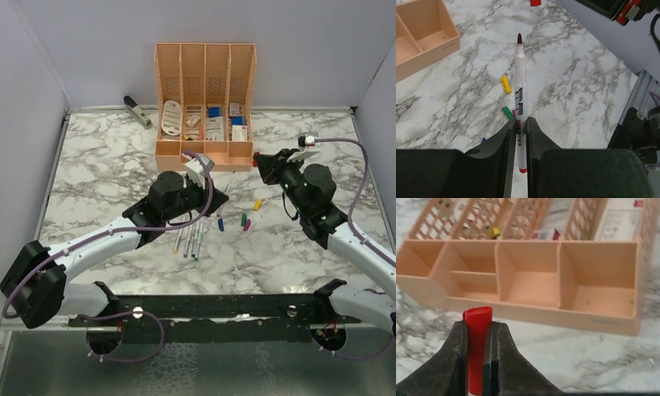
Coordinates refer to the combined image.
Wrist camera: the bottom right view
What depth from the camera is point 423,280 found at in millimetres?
433

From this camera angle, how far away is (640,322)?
394 mm

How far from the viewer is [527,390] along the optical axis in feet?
0.25

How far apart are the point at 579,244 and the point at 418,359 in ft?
0.90

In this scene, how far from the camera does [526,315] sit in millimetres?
426

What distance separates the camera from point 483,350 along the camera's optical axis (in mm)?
132

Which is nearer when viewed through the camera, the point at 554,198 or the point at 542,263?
the point at 542,263

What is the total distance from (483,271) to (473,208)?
95mm

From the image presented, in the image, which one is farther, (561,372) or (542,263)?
(542,263)

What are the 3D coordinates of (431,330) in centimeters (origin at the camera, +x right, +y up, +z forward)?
(-14.3, -5.0, 49.2)

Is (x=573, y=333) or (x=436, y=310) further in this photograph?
(x=436, y=310)

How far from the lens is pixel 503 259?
0.42m

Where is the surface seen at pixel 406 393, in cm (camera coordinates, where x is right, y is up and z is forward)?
(-2.7, -2.1, 7.3)

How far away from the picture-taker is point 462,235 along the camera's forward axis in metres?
0.47

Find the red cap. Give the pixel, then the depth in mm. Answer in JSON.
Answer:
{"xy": [477, 336], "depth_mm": 133}

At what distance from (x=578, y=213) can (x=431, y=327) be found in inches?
10.35

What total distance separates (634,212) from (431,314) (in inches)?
12.52

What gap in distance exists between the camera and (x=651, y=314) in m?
0.40
